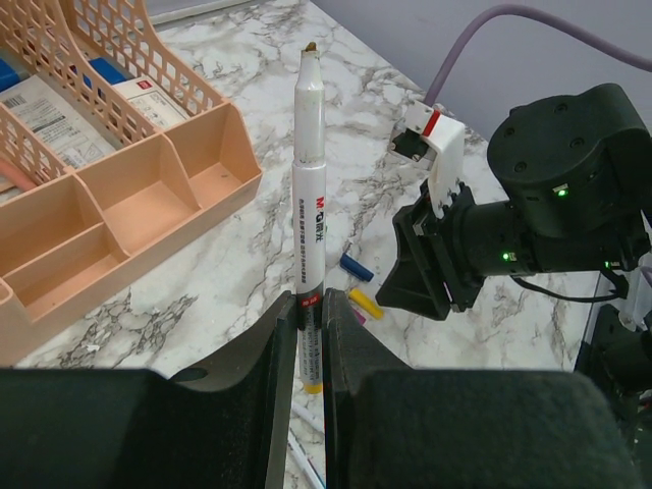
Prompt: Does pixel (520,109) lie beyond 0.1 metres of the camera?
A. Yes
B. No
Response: A

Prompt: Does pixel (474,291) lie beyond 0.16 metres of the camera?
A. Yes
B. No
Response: A

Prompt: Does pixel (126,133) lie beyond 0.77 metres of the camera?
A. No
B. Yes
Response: A

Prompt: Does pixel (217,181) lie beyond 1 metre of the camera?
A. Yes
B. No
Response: B

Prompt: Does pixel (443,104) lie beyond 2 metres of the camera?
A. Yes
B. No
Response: B

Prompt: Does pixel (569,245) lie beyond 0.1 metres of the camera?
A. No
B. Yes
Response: B

